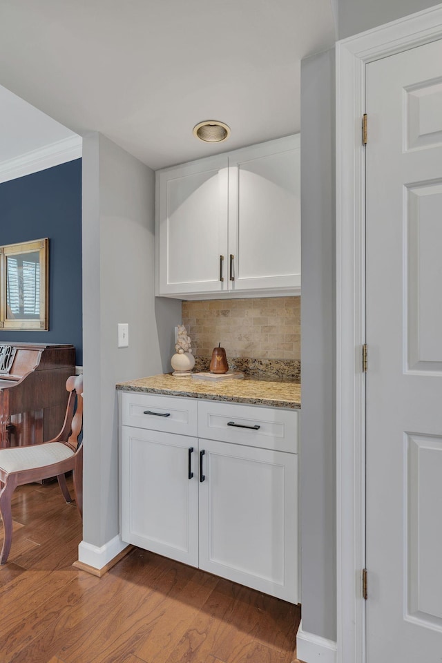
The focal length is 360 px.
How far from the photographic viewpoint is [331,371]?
4.20 ft

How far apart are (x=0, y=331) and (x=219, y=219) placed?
108 inches

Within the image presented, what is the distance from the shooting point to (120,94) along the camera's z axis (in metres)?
1.53

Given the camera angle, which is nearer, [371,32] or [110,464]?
[371,32]

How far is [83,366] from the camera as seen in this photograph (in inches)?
72.3

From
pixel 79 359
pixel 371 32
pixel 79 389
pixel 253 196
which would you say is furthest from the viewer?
pixel 79 359

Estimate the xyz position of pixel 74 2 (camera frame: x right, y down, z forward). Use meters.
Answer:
(-0.44, -1.00, 1.11)

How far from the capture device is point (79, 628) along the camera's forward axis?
146cm

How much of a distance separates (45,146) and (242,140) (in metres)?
2.08

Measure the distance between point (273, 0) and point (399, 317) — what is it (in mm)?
1037

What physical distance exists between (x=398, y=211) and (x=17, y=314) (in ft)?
10.9

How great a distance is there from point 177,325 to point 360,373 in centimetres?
142

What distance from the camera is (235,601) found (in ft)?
5.30

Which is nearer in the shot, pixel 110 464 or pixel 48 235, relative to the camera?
pixel 110 464

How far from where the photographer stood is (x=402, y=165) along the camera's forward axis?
1.14 meters

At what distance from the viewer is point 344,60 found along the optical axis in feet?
3.98

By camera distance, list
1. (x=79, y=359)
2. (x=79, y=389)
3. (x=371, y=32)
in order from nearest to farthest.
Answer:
(x=371, y=32) → (x=79, y=389) → (x=79, y=359)

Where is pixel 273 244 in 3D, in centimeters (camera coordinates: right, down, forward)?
(26, -44, 183)

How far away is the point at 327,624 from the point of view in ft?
4.21

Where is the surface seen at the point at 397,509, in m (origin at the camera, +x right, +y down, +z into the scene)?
(0.56, 0.57, 1.16)

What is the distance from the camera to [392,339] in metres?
1.16

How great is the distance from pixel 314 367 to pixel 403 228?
0.54m
